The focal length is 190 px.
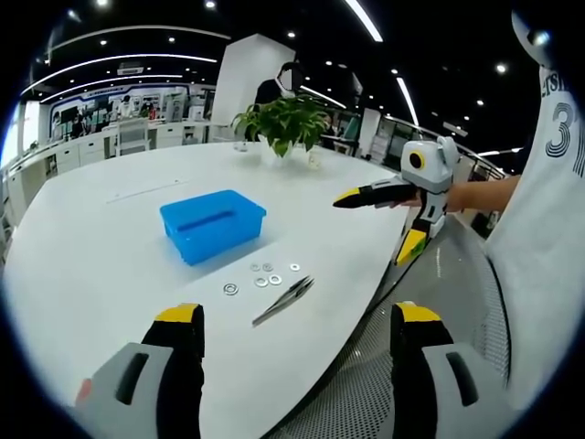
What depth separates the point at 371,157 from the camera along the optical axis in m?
5.93

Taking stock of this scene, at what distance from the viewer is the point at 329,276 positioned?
0.30 meters

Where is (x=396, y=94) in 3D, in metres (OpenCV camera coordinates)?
(2.584, -3.218, 3.660)

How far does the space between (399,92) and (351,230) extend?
5014 millimetres

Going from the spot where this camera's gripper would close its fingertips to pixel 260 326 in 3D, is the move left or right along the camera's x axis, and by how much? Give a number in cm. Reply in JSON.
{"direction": "left", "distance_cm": 4.5}

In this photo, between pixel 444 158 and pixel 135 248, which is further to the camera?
pixel 135 248

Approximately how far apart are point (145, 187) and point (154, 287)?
1.250 feet

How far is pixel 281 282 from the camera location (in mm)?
276

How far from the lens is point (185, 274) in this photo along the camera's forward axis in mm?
240

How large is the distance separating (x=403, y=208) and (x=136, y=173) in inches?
42.26

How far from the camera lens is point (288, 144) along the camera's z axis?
2.386ft

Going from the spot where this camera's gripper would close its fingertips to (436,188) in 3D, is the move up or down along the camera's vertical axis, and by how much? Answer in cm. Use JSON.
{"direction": "up", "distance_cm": 10.1}

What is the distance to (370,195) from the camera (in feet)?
0.83

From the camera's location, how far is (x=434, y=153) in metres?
0.20

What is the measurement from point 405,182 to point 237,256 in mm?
294

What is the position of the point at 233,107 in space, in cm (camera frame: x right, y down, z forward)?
(-108.1, -198.2, 284.6)

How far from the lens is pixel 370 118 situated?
5.38 metres

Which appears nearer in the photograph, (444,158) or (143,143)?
(444,158)

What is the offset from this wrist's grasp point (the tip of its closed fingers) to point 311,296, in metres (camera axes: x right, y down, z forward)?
(0.019, 0.051, 0.146)

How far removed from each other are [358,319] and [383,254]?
20.0 centimetres

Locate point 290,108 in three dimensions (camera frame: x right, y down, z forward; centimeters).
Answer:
(-2.1, -47.9, 72.6)

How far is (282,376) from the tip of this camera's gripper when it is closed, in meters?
0.11

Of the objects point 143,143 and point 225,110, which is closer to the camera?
point 143,143

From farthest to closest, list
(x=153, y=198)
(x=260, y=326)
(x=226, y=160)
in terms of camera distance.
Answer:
(x=226, y=160) → (x=153, y=198) → (x=260, y=326)

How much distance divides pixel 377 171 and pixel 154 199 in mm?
1482

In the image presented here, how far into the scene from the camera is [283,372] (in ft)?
0.51

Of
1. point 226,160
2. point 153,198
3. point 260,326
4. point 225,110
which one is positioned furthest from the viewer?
point 225,110
